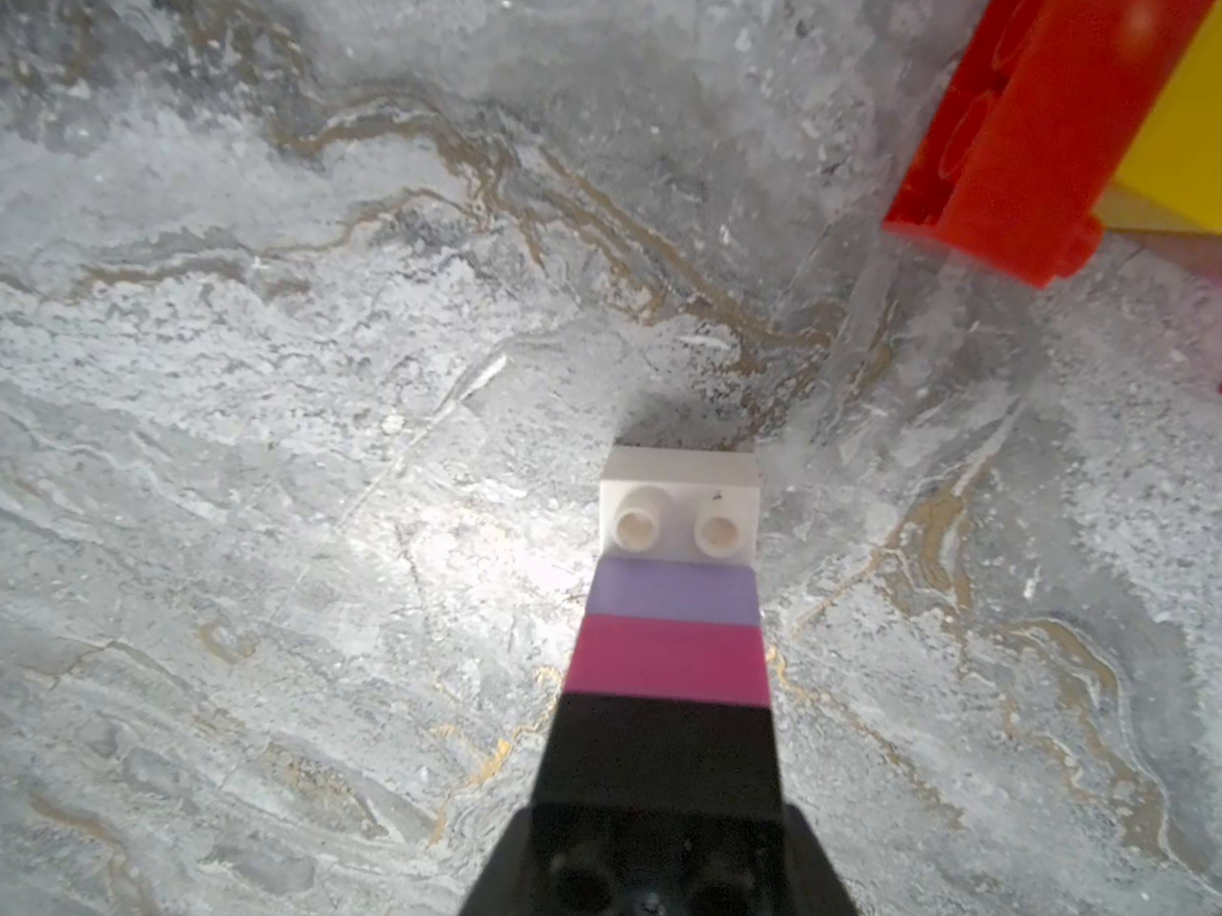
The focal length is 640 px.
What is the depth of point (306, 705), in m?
0.157
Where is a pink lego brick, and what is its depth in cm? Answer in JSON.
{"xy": [635, 655], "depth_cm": 10.4}
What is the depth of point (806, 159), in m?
0.110
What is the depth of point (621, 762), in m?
0.087
